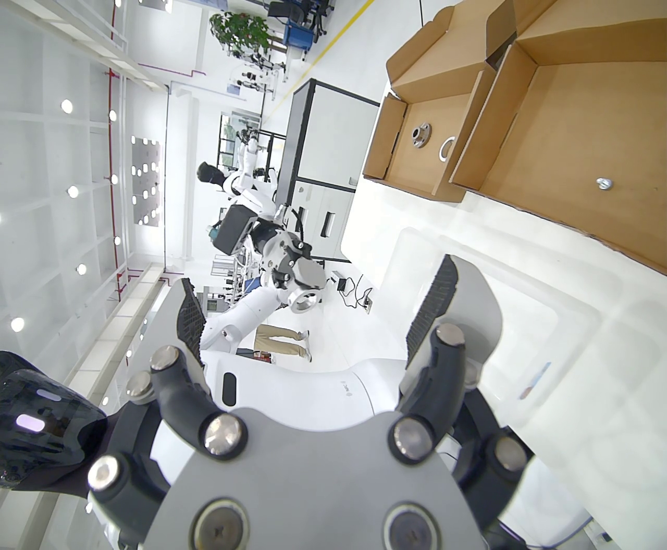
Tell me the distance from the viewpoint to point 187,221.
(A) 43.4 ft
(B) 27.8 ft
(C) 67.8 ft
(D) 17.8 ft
D
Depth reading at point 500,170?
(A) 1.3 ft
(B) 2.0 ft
A
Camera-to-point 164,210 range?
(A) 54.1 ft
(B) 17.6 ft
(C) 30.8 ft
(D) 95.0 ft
B
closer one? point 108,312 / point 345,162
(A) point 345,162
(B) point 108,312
A
